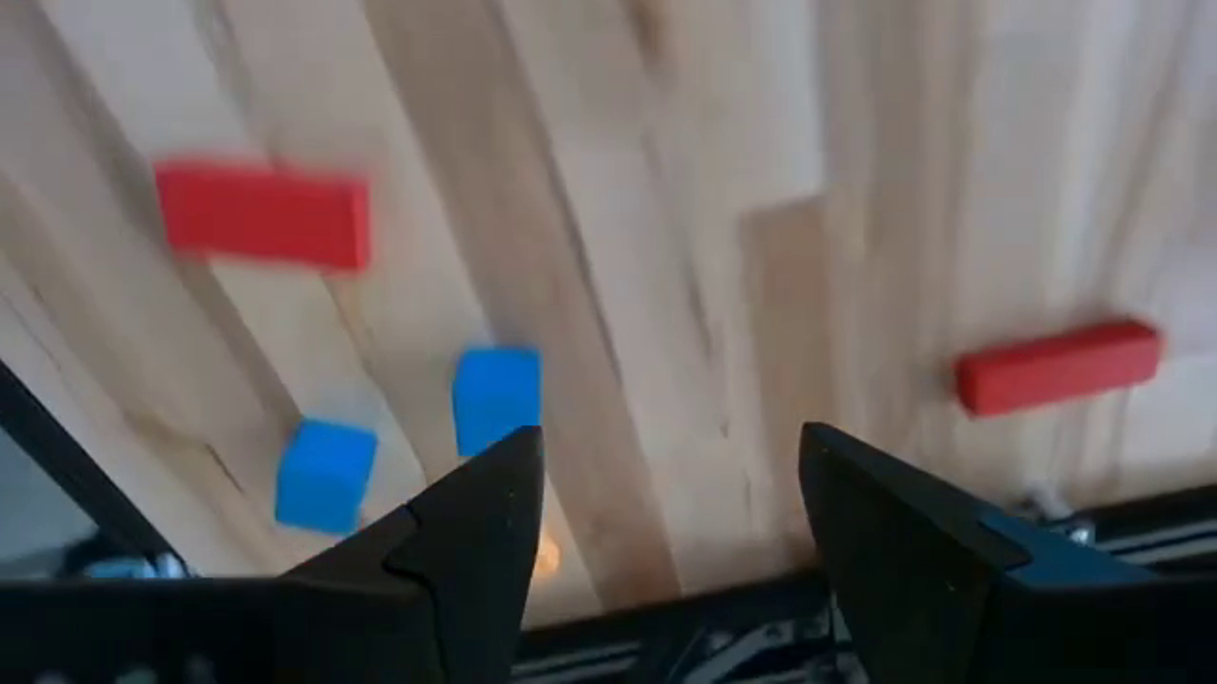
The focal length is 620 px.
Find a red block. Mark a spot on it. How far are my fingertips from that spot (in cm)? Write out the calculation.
Where the fingertips would meet: pixel (680, 449), depth ≈ 10.9 cm
Red block: pixel (1096, 360), depth ≈ 25.1 cm
Forward = object depth - fingertip depth = 25.1 - 10.9 = 14.2 cm
Right of the fingertips ≈ 18.5 cm
Down from the fingertips ≈ -1.2 cm
Distance = sqrt(forward^2 + right^2 + down^2) = sqrt(14.2^2 + 18.5^2 + (-1.2)^2) = 23.4 cm
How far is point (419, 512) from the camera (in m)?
0.073
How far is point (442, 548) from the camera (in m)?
0.064
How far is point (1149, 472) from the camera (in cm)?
30.8
